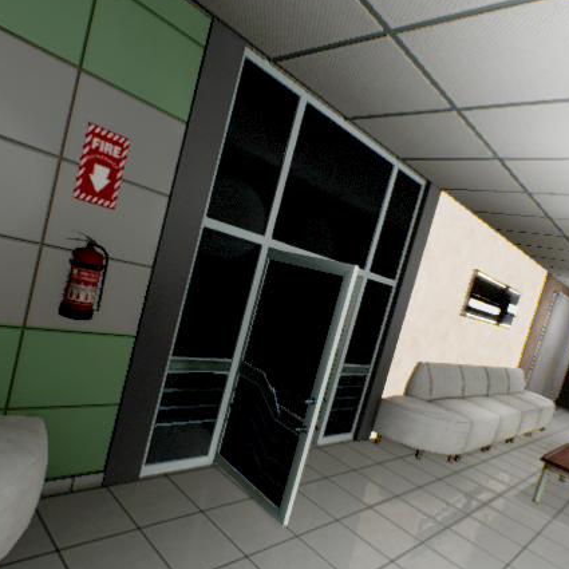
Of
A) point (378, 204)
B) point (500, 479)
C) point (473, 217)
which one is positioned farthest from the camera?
point (473, 217)

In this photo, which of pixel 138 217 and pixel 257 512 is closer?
pixel 138 217

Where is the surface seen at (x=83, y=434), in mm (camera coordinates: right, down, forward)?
(-1371, 1024, 2799)

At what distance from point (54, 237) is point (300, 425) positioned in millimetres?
2073

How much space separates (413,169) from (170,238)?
3.17 meters

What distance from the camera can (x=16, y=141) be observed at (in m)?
2.23

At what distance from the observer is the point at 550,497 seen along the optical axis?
207 inches

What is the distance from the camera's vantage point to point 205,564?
2469mm

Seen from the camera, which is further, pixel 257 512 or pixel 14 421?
pixel 257 512

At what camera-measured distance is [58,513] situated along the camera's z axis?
254cm

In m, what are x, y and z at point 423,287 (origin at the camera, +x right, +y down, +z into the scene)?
(1.82, 0.05, 5.77)

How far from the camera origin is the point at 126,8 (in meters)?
2.50

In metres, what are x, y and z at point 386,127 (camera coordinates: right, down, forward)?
(0.90, -1.39, 3.96)

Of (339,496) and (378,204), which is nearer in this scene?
(339,496)

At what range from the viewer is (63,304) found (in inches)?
95.7

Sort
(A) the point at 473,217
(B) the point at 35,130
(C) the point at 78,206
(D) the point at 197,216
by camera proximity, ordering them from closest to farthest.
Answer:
(B) the point at 35,130 < (C) the point at 78,206 < (D) the point at 197,216 < (A) the point at 473,217

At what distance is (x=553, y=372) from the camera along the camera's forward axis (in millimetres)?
11944

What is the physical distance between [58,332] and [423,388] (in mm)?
4791

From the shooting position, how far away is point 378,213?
4.80 m

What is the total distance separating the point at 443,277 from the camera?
242 inches

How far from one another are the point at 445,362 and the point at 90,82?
6.18 metres

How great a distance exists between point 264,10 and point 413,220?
3.26 meters

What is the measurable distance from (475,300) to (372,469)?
138 inches
